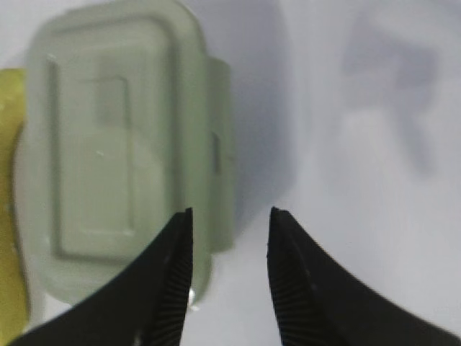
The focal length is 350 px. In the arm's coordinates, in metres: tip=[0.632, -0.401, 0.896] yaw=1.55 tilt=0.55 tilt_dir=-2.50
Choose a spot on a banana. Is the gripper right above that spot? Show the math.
Banana: pixel (9, 180)
Spot straight below the gripper: (276, 205)
Gap right in the image ≈ -0.193 m
Gap up in the image ≈ 0.012 m
Image right, in the arm's axes = (cos(yaw), sin(yaw)) = (cos(1.55), sin(1.55)) = (0.021, 1.000)
Image up, in the arm's axes = (-sin(yaw), cos(yaw)) = (-1.000, 0.021)
Move = gap right × image right + gap up × image up = -0.193 × (0.021, 1.000) + 0.012 × (-1.000, 0.021) = (-0.016, -0.193) m
Goal = tip + move = (0.632, -0.401) + (-0.016, -0.193) = (0.616, -0.594) m
Length of the move = √((-0.016)² + (-0.193)²) = 0.194 m
Lined up (within 0.02 m)? 0.194 ≥ 0.02, so no
